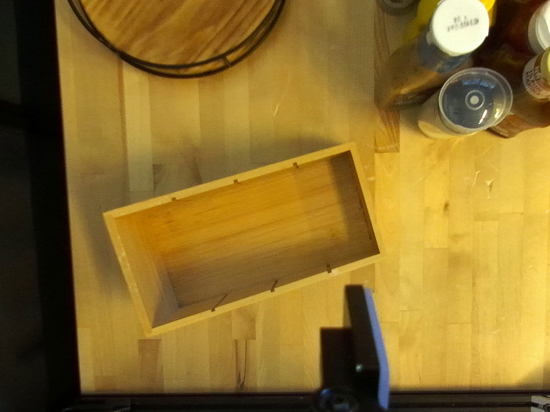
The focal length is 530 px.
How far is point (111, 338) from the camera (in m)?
0.630
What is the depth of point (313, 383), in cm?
63.0
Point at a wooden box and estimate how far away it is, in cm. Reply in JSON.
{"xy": [244, 237], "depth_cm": 60.2}
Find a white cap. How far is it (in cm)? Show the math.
Position in the image: (460, 16)
Edge pixels: (429, 25), (489, 25)
Span in pixels = 489 − 429 = 60 px
Real span ≈ 4.2 cm
Distance = focal length × real span ÷ span in pixels = 530 × 4.2 ÷ 60 = 37.1 cm
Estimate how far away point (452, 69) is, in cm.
44.5
